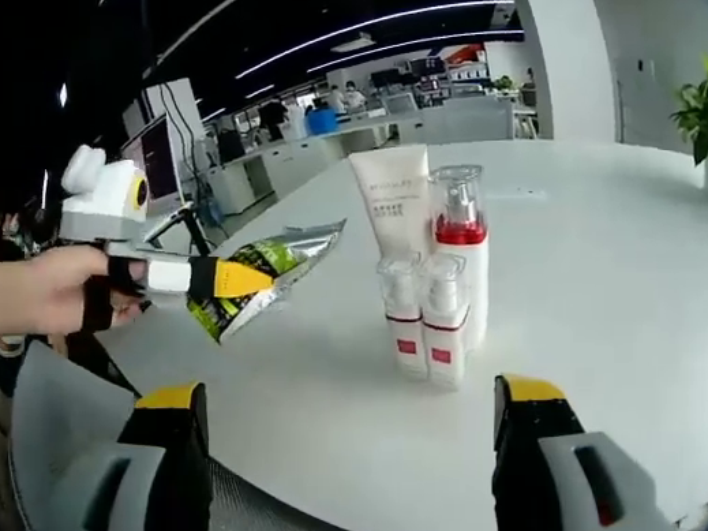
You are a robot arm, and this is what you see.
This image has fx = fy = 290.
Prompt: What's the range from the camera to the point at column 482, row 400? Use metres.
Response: 0.200 metres from the camera.

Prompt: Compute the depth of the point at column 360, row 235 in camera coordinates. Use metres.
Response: Somewhere near 0.511 metres.

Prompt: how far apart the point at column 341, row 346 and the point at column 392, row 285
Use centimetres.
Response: Straight line: 13.7 centimetres.

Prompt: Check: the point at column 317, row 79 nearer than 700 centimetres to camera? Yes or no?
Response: Yes.

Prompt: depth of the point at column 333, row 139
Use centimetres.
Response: About 269.4 centimetres from the camera.

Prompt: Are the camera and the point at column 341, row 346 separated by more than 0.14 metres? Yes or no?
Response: Yes.

